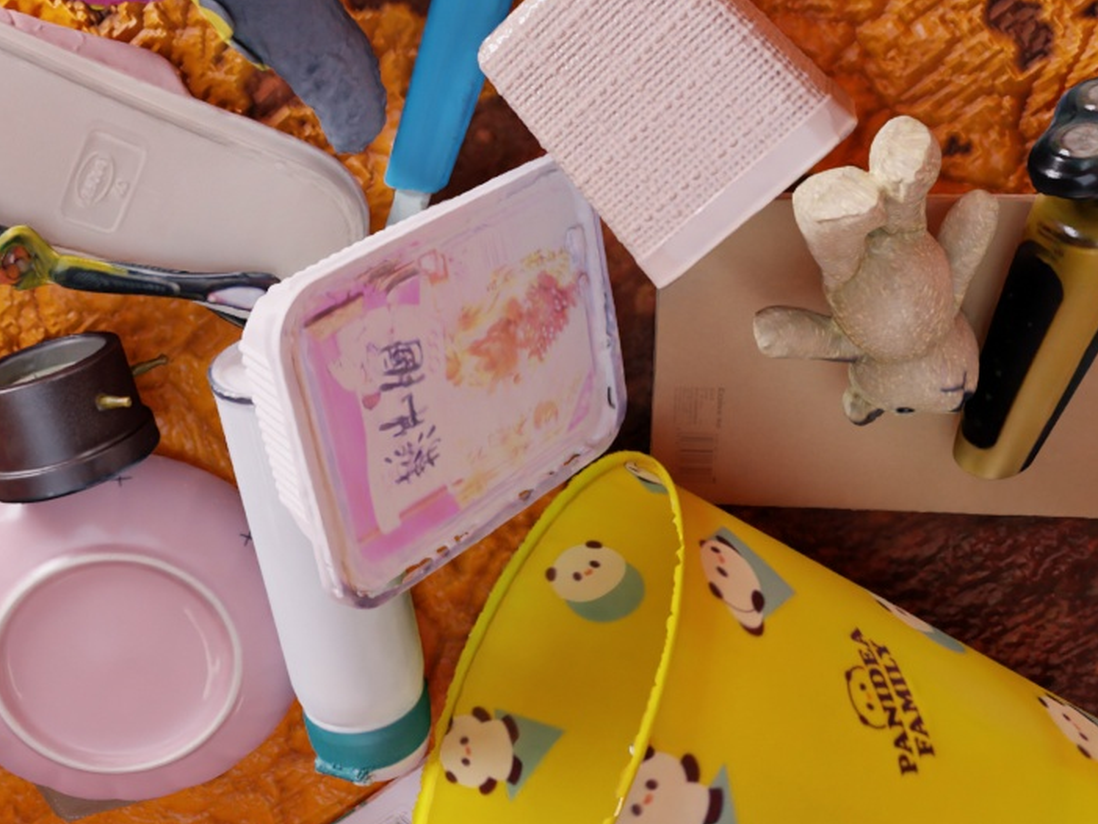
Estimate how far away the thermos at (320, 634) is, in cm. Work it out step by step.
Opposite edges: (233, 343), (354, 781)
Actual span parallel to the image plane ≈ 21.0 cm
Span in pixels = √((354 − 233)² + (781 − 343)²) = 454 px
Focal length ≈ 1440 px
Depth = focal length × actual span ÷ span in pixels = 1440 × 21.0 ÷ 454 = 66.6 cm
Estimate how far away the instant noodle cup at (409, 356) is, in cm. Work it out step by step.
Opposite edges: (268, 465), (610, 296)
Actual span parallel to the image plane ≈ 15.3 cm
Span in pixels = √((610 − 268)² + (465 − 296)²) = 381 px
Depth = focal length × actual span ÷ span in pixels = 1440 × 15.3 ÷ 381 = 57.8 cm
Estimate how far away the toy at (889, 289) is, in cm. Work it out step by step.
Opposite edges: (899, 115), (897, 414)
Actual span parallel to the image plane ≈ 11.1 cm
Span in pixels = √((899 − 897)² + (414 − 115)²) = 299 px
Depth = focal length × actual span ÷ span in pixels = 1440 × 11.1 ÷ 299 = 53.5 cm
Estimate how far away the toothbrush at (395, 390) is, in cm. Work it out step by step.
Opposite edges: (245, 390), (592, 390)
Actual span parallel to the image plane ≈ 15.8 cm
Span in pixels = 592 − 245 = 347 px
Depth = focal length × actual span ÷ span in pixels = 1440 × 15.8 ÷ 347 = 65.6 cm
